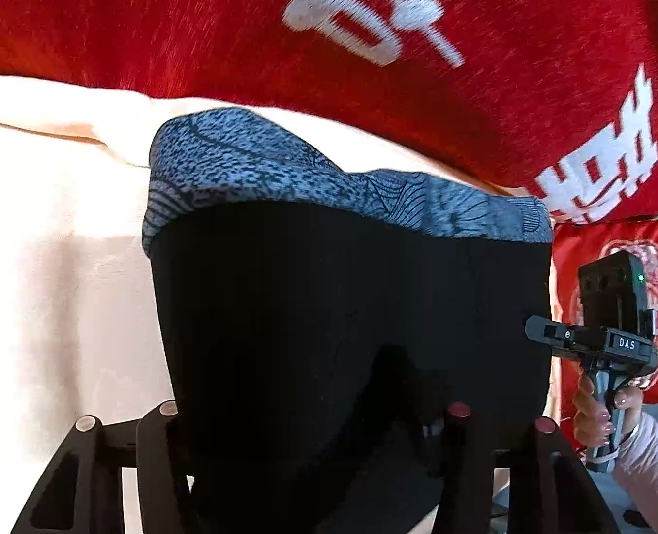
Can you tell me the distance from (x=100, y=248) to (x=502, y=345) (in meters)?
0.250

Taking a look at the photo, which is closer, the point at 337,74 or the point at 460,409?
the point at 460,409

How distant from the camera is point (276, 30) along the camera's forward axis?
0.123m

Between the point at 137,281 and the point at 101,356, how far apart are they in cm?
5.1

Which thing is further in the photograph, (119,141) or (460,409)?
(119,141)

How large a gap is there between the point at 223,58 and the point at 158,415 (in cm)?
17.7

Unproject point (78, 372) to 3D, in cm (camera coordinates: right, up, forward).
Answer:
(-14.2, -6.1, 12.2)

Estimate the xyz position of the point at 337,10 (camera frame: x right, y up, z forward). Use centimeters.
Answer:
(0.6, 12.6, 11.1)

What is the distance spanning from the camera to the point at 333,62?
14.9cm

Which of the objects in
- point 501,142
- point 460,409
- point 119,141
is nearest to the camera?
point 460,409

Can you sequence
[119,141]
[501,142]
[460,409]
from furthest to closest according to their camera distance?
[501,142] → [119,141] → [460,409]

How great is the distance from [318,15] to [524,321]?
22.7 centimetres

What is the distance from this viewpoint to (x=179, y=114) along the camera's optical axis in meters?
0.155

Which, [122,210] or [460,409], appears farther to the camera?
[122,210]

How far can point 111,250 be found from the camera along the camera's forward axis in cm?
14.4

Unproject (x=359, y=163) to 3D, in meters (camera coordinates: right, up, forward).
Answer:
(0.023, 0.078, 0.220)

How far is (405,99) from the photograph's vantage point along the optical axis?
7.08 inches

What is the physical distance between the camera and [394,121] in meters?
0.207

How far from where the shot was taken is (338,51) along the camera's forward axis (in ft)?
0.460

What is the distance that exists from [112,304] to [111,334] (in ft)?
0.057

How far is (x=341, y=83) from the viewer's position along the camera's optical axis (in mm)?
168

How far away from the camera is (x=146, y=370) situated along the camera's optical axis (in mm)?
149

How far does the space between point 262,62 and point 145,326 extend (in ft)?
0.553
